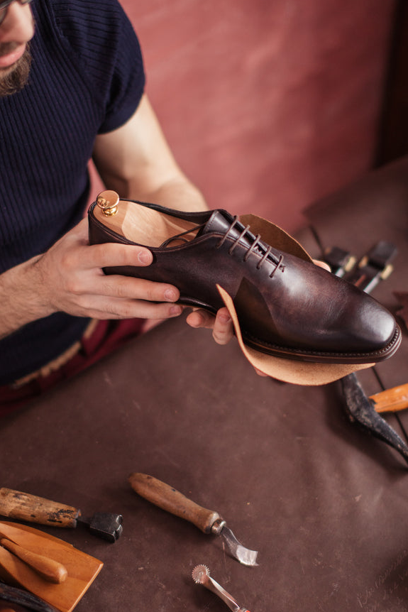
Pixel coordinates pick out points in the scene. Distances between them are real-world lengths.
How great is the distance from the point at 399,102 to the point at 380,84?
0.10 meters

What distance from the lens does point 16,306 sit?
107 centimetres

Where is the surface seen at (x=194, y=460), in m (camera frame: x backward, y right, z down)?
(-0.94, -0.01, 0.24)

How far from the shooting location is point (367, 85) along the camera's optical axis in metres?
2.23

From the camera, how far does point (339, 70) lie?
2.12m

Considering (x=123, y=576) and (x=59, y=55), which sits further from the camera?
(x=59, y=55)

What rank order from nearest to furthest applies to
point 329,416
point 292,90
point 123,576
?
point 123,576, point 329,416, point 292,90

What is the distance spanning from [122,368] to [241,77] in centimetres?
120

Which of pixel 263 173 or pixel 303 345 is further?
pixel 263 173

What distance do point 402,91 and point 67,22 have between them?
1519 millimetres

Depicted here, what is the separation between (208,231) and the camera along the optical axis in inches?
34.0

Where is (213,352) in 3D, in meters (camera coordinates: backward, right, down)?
(-1.09, 0.02, 0.08)

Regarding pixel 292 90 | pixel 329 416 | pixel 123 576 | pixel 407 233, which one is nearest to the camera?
pixel 123 576

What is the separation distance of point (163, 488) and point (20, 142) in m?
0.67

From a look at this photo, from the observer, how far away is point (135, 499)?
35.3 inches

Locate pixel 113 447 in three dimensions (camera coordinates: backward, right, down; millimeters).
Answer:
(-970, -146, 230)

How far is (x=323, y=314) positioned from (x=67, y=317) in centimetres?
68

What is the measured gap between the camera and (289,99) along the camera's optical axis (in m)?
2.08

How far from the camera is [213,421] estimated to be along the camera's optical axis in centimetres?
99

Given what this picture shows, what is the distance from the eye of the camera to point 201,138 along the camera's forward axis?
1985 mm

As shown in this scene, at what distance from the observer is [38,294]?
103 cm

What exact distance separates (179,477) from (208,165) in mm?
1370

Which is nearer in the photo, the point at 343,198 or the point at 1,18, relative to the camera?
the point at 1,18
